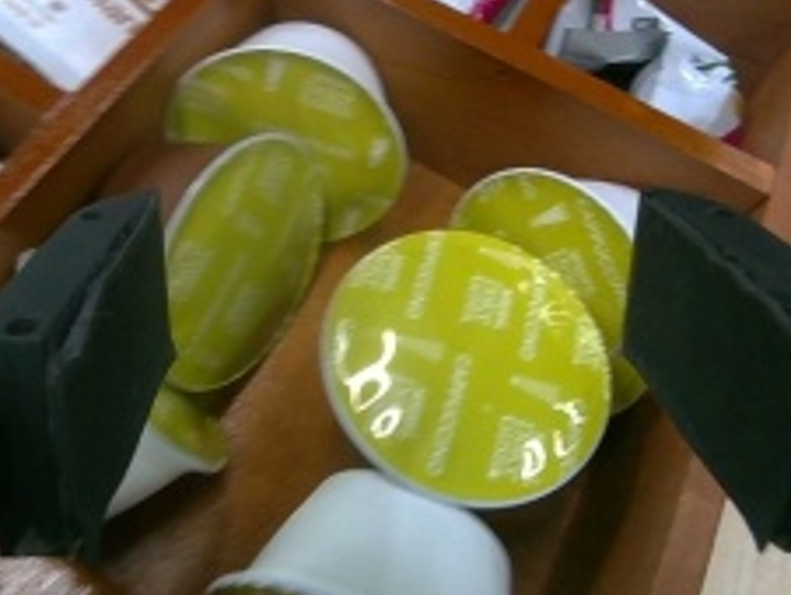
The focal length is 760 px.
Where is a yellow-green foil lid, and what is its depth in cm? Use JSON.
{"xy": [463, 344], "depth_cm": 14.0}
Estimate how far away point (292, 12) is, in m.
0.181
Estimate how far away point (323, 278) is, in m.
0.181
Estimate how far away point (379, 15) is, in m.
0.169
